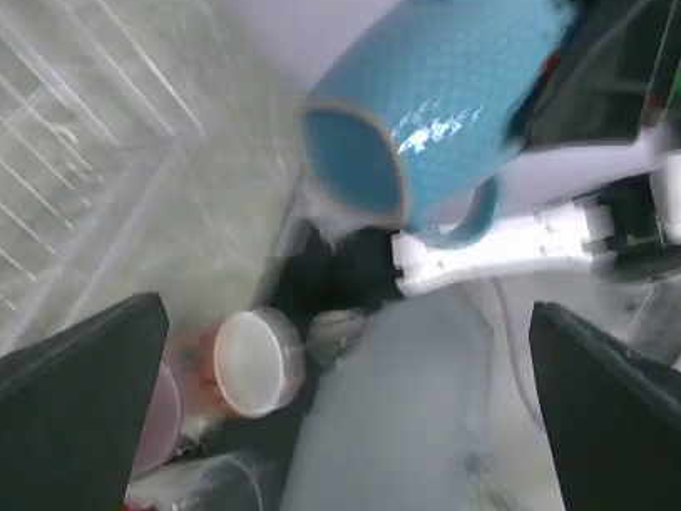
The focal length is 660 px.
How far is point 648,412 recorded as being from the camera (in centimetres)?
8.4

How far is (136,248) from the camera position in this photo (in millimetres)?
599

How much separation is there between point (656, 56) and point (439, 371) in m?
0.831

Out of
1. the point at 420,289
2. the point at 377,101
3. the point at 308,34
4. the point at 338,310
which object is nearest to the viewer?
the point at 377,101

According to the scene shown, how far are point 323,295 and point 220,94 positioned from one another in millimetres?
258

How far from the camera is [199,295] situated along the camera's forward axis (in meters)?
0.651

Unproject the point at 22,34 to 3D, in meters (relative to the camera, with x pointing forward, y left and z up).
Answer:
(0.551, 0.266, 0.185)

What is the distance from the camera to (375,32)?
23.8cm

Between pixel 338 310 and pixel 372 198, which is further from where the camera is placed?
pixel 338 310

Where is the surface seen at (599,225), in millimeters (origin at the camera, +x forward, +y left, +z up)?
(605, -245, 28)

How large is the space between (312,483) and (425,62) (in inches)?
23.21

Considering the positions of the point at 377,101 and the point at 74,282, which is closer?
the point at 377,101

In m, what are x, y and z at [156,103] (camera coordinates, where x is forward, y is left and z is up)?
(0.663, 0.185, 0.154)

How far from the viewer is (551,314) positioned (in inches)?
5.14

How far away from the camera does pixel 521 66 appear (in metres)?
0.231

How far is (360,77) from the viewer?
22.1cm

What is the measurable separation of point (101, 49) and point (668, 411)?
0.636 m

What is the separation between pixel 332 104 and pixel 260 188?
56.2 centimetres

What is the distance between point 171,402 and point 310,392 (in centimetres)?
28.7

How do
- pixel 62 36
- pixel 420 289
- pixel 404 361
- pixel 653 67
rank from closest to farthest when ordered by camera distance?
pixel 653 67, pixel 62 36, pixel 420 289, pixel 404 361

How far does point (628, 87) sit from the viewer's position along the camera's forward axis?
263 millimetres

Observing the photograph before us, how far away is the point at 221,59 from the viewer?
77.0 cm
